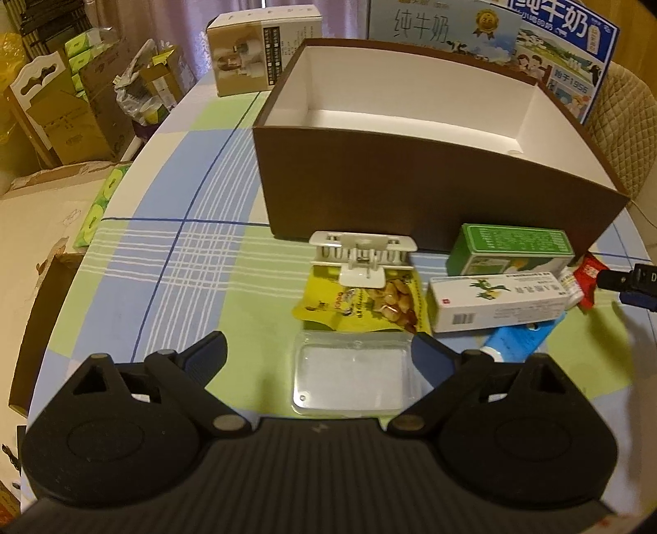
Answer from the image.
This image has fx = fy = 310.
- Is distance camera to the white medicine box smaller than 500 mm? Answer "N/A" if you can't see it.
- Yes
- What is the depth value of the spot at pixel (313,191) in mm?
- About 229 mm
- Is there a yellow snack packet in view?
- Yes
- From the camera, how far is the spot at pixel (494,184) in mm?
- About 197 mm
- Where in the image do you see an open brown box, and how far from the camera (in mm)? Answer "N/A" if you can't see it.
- (411,193), 218 mm
